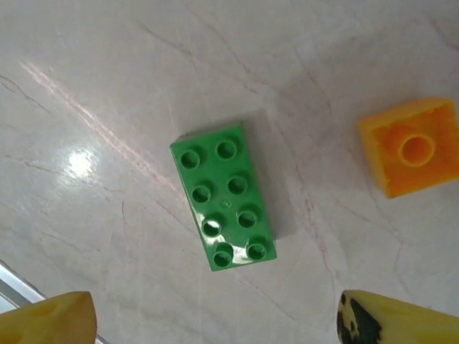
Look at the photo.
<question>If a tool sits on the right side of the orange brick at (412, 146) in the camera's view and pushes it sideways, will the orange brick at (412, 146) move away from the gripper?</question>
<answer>no</answer>
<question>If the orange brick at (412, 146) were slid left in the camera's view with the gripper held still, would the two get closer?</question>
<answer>yes</answer>
